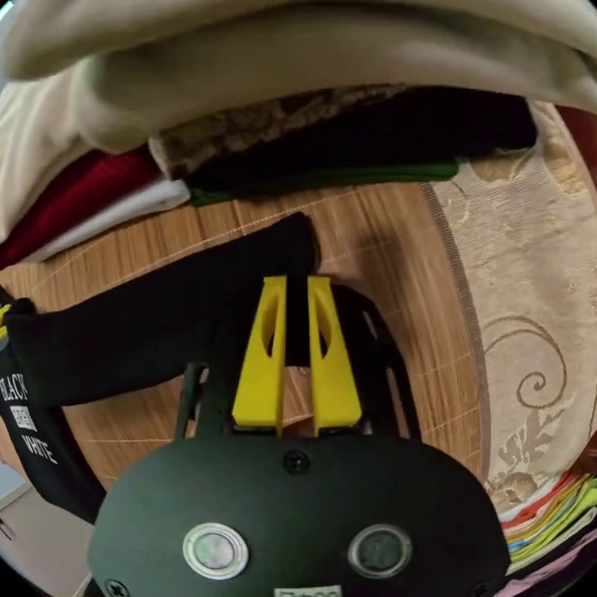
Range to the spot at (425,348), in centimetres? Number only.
15.6

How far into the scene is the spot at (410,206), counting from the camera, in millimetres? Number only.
153

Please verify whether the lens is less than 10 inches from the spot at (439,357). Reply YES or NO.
YES

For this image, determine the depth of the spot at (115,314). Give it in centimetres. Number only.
16.0

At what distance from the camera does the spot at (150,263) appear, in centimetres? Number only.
16.3

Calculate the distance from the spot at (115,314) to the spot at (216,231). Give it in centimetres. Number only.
11.8

